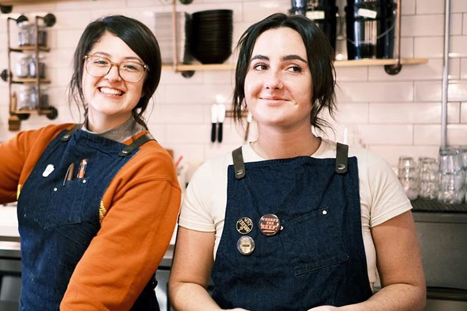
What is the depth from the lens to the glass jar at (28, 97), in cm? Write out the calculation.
Edge pixels: (27, 85), (27, 110)
Real size across the view ≈ 13.8 cm
Apparent size = 110 − 85 = 25 px
Focal length ≈ 670 px
Depth = focal length × real size / apparent size = 670 × 13.8 / 25 = 369.8 cm
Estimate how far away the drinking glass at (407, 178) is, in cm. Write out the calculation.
Edge pixels: (407, 156), (411, 200)
Real size across the view ≈ 20.1 cm
Apparent size = √((411 − 407)² + (200 − 156)²) = 44 px
Depth = focal length × real size / apparent size = 670 × 20.1 / 44 = 306.1 cm
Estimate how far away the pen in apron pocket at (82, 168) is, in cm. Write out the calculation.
Edge pixels: (84, 158), (80, 178)
Real size across the view ≈ 5.3 cm
Apparent size = √((84 − 80)² + (178 − 158)²) = 20 px
Depth = focal length × real size / apparent size = 670 × 5.3 / 20 = 177.6 cm
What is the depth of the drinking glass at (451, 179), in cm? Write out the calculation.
Edge pixels: (451, 146), (450, 205)
Real size across the view ≈ 25.9 cm
Apparent size = √((451 − 450)² + (205 − 146)²) = 59 px
Depth = focal length × real size / apparent size = 670 × 25.9 / 59 = 294.1 cm
